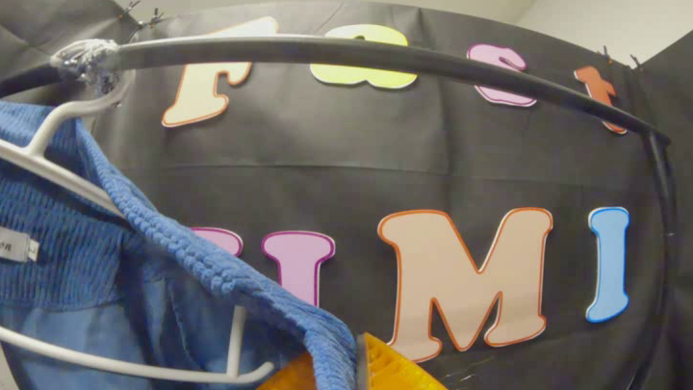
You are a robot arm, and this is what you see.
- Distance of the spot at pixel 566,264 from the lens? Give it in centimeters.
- Depth: 51.1 cm.
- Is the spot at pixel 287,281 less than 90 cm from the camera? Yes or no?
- Yes
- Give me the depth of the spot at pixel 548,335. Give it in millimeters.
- Around 474 mm.
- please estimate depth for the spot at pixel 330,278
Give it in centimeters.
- Somewhere near 50.6 cm.
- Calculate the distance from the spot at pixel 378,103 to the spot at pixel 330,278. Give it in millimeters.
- It's about 407 mm.
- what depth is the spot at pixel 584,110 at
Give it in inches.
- Depth: 7.2 in.
